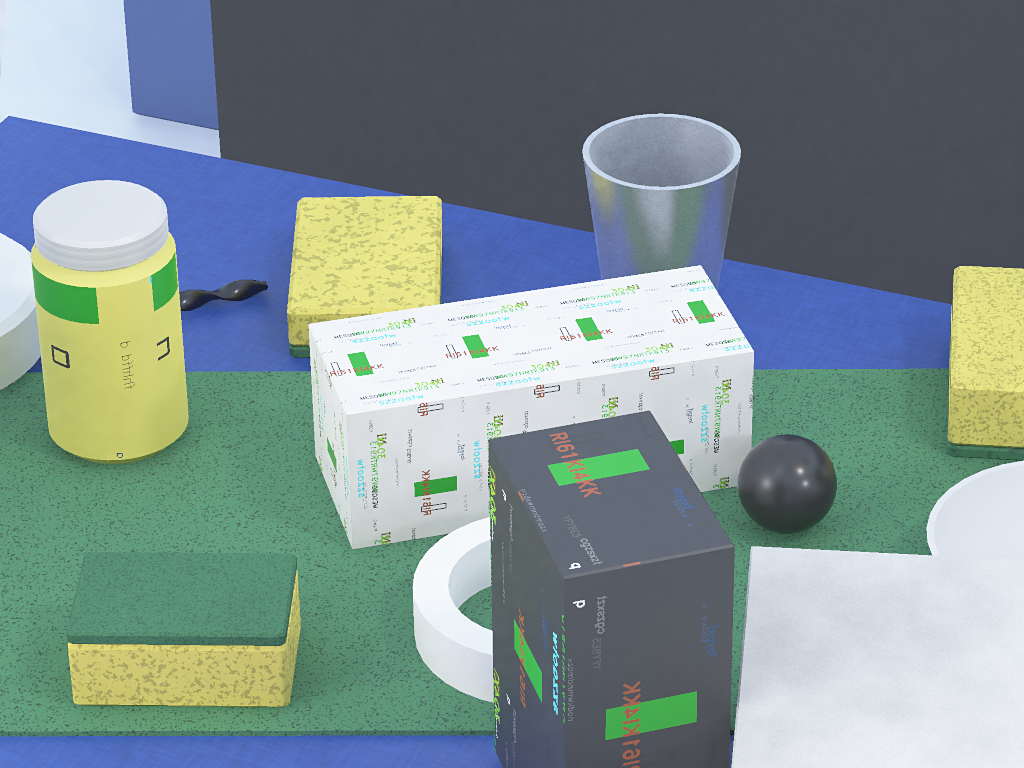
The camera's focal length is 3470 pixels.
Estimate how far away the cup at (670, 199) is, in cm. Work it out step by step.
True size ≈ 6.7 cm
Opposite edges: (588, 192), (731, 205)
Apparent size = √((731 - 588)² + (205 - 192)²) = 144 px
Distance from the camera = focal length · true size / apparent size = 3470 · 6.7 / 144 = 161.5 cm
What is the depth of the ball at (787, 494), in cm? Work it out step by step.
True size ≈ 4.2 cm
Opposite edges: (787, 434), (787, 533)
Apparent size = 533 - 434 = 99 px
Distance from the camera = focal length · true size / apparent size = 3470 · 4.2 / 99 = 147.2 cm
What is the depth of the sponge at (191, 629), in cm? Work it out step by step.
True size ≈ 9.5 cm
Opposite edges: (67, 628), (299, 630)
Apparent size = √((299 - 67)² + (630 - 628)²) = 232 px
Distance from the camera = focal length · true size / apparent size = 3470 · 9.5 / 232 = 142.1 cm
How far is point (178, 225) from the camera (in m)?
1.73
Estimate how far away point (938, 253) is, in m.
1.94
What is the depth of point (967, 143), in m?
1.90
